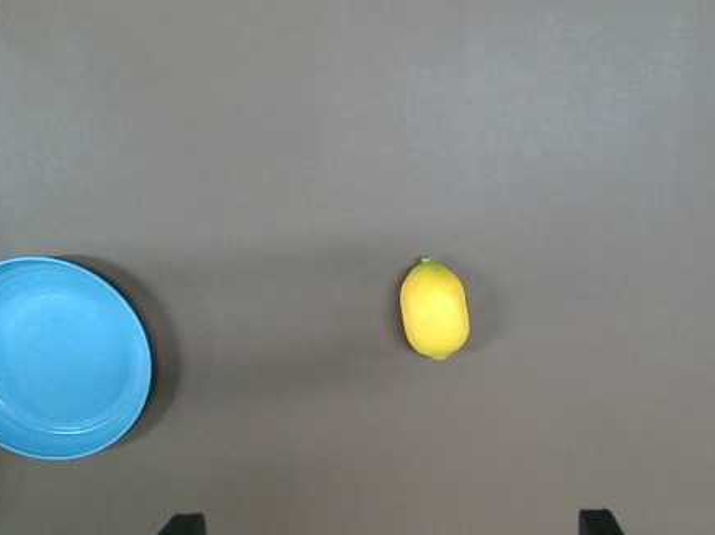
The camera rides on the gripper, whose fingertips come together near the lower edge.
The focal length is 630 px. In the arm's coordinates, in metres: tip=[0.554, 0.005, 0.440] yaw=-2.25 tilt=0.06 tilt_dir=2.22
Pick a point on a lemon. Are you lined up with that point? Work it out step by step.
Lemon: at (435, 310)
Spot straight below the gripper: (426, 277)
Error right in the image ≈ 0.006 m
Error up in the image ≈ -0.027 m
Image right, in the arm's axes = (cos(yaw), sin(yaw)) = (cos(-2.25), sin(-2.25)) = (-0.628, -0.778)
Image up, in the arm's axes = (-sin(yaw), cos(yaw)) = (0.778, -0.628)
Move = error right × image right + error up × image up = 0.006 × (-0.628, -0.778) + (-0.027) × (0.778, -0.628) = (-0.025, 0.012) m
Goal = tip + move = (0.554, 0.005) + (-0.025, 0.012) = (0.529, 0.017) m
Length of the move = √((-0.025)² + 0.012²) = 0.028 m
Lined up (within 0.02 m)? 0.028 ≥ 0.02, so no
